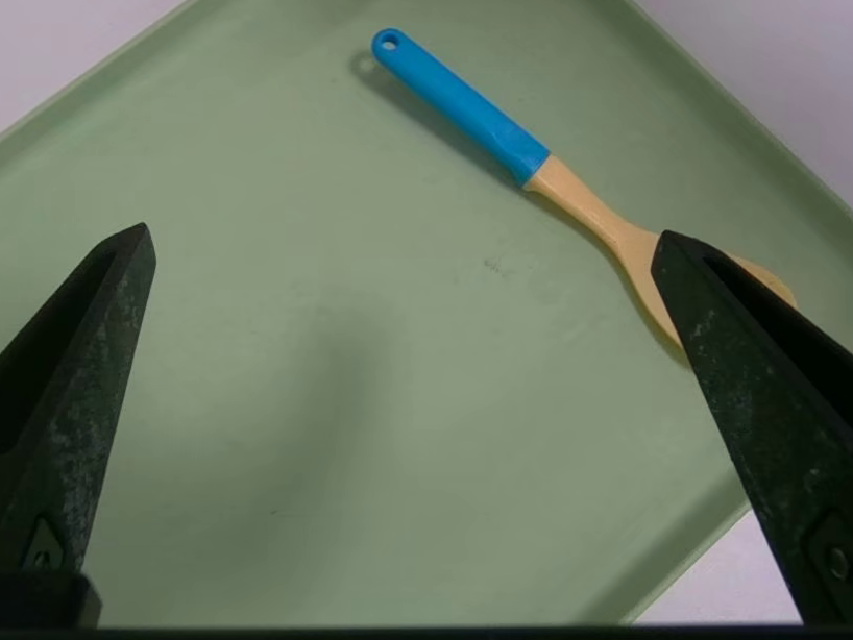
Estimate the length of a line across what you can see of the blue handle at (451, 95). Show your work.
Actual size ~ 7.7 cm
Edges: (380, 32), (536, 169)
Size in pixels = sqrt((536 - 380)**2 + (169 - 32)**2) = 208 px
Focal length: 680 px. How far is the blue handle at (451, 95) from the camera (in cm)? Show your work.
Depth = focal length * actual size / size in pixels = 680 * 7.7 / 208 = 25.2 cm
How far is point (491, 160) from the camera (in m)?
0.258
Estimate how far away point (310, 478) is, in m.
0.233
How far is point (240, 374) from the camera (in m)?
0.242
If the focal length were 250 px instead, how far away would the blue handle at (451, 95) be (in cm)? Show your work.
Depth = focal length * actual size / size in pixels = 250 * 7.7 / 208 = 9.3 cm
